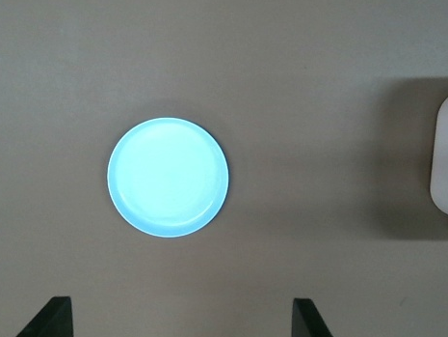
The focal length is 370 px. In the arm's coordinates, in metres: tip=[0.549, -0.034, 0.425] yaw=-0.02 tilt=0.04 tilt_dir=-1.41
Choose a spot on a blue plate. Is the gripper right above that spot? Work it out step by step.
Blue plate: at (167, 166)
Going straight down, the gripper lands at: (197, 182)
Offset right in the image ≈ -0.047 m
Offset up in the image ≈ 0.027 m
Image right, in the arm's axes = (cos(yaw), sin(yaw)) = (cos(-0.02), sin(-0.02)) = (1.000, -0.020)
Image up, in the arm's axes = (-sin(yaw), cos(yaw)) = (0.020, 1.000)
Move = offset right × image right + offset up × image up = -0.047 × (1.000, -0.020) + 0.027 × (0.020, 1.000) = (-0.046, 0.028) m
Goal = tip + move = (0.549, -0.034) + (-0.046, 0.028) = (0.503, -0.006) m
Length of the move = √((-0.046)² + 0.028²) = 0.054 m
Lined up (within 0.02 m)? 0.054 ≥ 0.02, so no
